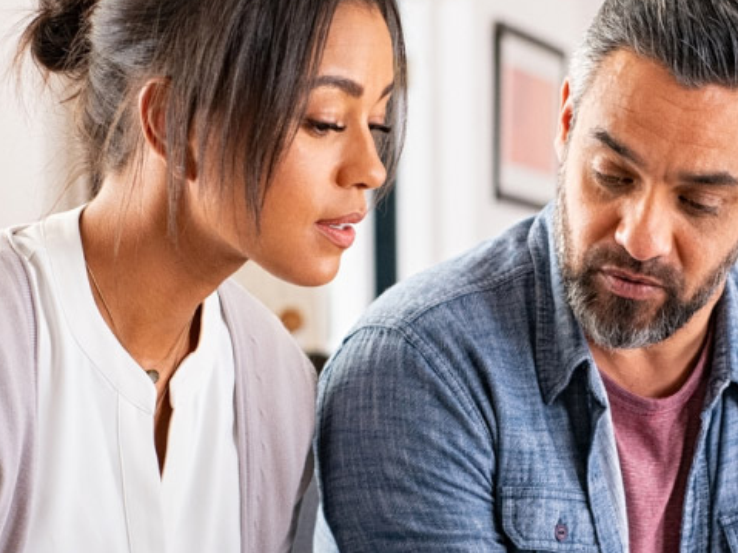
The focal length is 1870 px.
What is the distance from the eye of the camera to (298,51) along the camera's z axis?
122 centimetres

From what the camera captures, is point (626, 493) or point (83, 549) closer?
point (83, 549)

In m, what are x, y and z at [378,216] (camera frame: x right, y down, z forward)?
(0.02, -0.15, 4.57)

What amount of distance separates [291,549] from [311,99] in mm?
421

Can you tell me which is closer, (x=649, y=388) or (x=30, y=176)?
(x=649, y=388)

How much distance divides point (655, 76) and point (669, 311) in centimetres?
19

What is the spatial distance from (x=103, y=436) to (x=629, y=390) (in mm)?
475

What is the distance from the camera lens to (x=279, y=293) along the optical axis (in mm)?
4119

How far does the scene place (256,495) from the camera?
1.36 m

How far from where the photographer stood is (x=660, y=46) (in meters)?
1.40

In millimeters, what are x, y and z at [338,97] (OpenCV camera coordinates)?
(-20, -118, 1243)

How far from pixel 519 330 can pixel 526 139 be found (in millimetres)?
3463

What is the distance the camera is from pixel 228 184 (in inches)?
47.7

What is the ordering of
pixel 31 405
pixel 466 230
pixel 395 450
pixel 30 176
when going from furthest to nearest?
1. pixel 466 230
2. pixel 30 176
3. pixel 395 450
4. pixel 31 405

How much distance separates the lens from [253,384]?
4.55ft

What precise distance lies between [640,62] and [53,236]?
46 cm

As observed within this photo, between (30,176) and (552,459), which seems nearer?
(552,459)

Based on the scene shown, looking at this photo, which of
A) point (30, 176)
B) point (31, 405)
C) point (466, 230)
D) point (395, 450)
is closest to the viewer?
point (31, 405)

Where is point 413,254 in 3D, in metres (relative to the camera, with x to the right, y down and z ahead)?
(0.11, -0.05, 4.67)

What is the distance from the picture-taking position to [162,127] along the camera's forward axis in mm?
1232

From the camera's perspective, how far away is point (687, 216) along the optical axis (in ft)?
4.63

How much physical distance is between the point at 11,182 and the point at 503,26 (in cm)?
195

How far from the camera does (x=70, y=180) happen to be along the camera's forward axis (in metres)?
1.40
